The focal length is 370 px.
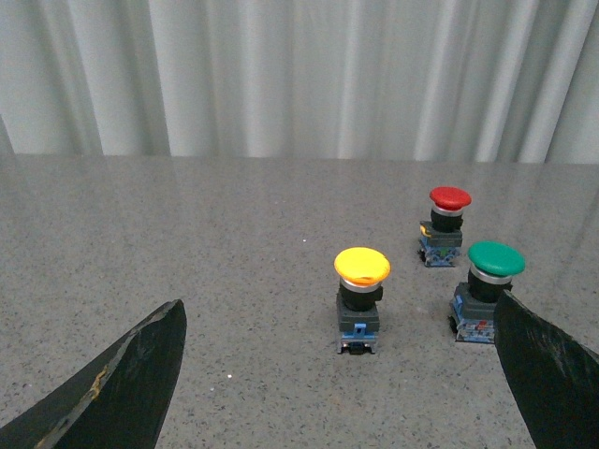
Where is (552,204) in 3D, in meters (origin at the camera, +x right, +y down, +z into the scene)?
(0.353, -0.036, 0.516)

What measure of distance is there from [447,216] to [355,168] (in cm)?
29.6

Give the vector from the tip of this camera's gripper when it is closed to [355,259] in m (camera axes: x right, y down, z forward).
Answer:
(0.030, -0.001, 0.158)

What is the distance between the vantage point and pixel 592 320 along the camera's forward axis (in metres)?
0.315

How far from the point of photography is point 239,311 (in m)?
0.319

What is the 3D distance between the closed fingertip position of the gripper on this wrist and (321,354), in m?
0.193

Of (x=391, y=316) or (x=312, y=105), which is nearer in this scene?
(x=391, y=316)

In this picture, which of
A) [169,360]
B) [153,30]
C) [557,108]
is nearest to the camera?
[169,360]

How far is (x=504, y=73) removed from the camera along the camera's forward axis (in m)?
0.592

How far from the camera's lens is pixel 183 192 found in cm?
53.6

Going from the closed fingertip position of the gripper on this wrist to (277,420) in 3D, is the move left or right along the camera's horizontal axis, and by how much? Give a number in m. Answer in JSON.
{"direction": "left", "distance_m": 0.022}

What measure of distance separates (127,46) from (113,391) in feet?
2.221

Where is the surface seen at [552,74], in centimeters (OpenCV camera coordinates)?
(41.1, -25.2, 59.9)

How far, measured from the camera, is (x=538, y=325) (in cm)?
8.4

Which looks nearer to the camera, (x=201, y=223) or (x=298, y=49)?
(x=201, y=223)

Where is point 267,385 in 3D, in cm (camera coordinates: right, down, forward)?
(-2.2, 10.6, 25.5)

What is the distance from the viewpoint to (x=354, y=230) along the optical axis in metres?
0.442

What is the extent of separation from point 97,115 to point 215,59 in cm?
22.4

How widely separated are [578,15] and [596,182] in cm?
25.4

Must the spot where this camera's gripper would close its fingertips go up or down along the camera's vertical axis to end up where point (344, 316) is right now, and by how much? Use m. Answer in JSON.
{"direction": "down", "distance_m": 0.038}

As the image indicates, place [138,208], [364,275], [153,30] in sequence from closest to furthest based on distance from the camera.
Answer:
[364,275], [138,208], [153,30]

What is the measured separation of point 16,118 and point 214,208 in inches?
17.32

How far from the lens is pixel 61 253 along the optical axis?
394mm

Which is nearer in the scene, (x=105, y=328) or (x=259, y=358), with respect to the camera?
(x=259, y=358)

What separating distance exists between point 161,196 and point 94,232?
0.110 meters

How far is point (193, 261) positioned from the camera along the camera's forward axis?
38.3 centimetres

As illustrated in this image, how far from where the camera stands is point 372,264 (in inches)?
10.05
